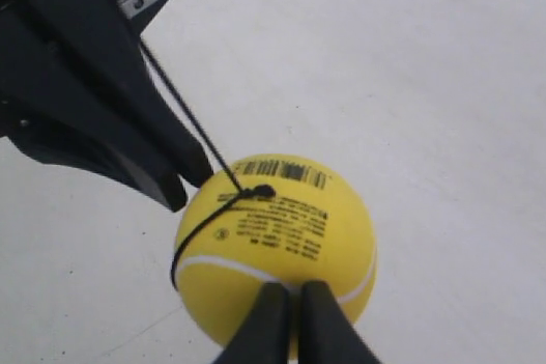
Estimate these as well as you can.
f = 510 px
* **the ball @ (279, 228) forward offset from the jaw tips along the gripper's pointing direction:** 5 mm.
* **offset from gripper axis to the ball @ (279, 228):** Left: 4 mm; up: 21 mm.
